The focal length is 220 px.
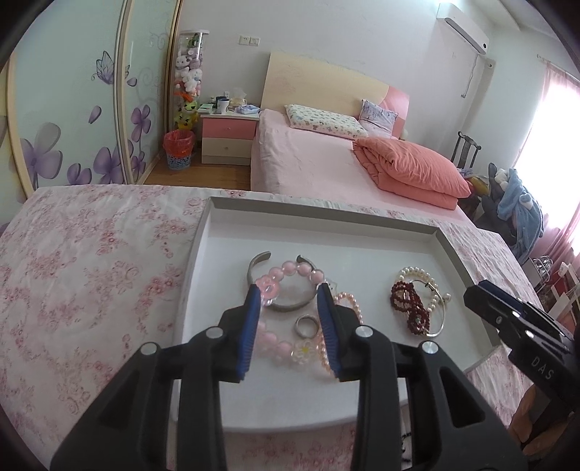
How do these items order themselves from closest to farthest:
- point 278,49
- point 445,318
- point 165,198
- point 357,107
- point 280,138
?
point 445,318
point 165,198
point 280,138
point 278,49
point 357,107

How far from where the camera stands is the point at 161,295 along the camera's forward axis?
16.6 cm

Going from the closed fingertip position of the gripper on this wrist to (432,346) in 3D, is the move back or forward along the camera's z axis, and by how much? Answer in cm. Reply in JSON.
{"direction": "back", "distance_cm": 6.8}

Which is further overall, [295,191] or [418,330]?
[295,191]

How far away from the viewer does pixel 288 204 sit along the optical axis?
0.242 m

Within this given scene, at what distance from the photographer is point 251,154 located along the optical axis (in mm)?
1753

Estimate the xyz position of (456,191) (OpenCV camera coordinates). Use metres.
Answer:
(1.033, -0.276, 1.074)

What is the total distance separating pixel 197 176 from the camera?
5.270 feet

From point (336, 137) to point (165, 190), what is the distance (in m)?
1.596

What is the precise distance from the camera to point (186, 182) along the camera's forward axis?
1.519 m

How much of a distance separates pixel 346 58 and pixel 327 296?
2.257 meters

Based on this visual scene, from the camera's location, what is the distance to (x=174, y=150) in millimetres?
1485

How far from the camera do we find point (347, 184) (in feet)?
3.479

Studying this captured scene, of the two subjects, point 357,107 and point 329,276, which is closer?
point 329,276

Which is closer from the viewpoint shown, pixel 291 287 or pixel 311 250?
pixel 291 287

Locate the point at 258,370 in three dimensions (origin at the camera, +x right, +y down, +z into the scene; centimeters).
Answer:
(-2.3, 9.8, 14.1)

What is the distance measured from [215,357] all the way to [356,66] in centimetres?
233.8

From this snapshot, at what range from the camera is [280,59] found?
145.5cm

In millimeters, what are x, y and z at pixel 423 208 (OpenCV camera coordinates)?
(759, -158, 1093)

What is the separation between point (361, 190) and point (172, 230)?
0.992 meters

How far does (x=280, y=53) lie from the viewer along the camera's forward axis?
1.416 metres

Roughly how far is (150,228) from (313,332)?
0.201 metres

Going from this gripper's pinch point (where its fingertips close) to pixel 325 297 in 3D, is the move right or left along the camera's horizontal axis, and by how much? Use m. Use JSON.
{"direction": "right", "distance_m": 0.018}

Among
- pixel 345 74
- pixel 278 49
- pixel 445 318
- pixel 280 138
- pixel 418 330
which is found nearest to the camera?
pixel 418 330

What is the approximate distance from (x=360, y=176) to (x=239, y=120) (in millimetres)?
1040

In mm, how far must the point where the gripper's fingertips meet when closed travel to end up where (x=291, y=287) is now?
63

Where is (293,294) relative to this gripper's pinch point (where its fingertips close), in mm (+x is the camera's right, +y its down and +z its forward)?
(4, 16, 58)
